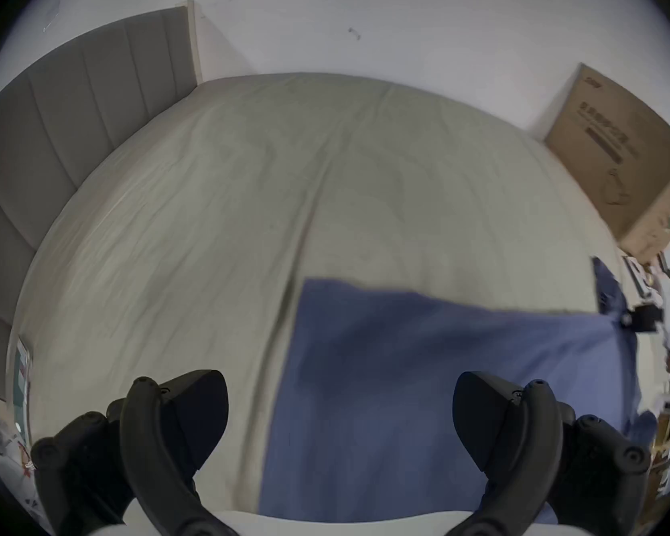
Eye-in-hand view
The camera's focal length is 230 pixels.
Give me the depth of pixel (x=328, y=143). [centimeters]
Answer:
30.5 cm
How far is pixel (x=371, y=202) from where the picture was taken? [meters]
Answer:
0.241 m
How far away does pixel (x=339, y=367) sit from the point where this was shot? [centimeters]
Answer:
15.2 cm
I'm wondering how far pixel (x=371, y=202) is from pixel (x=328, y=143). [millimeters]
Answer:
138 mm
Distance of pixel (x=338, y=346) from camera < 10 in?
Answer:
yes
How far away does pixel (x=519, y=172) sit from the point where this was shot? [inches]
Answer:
14.0 in
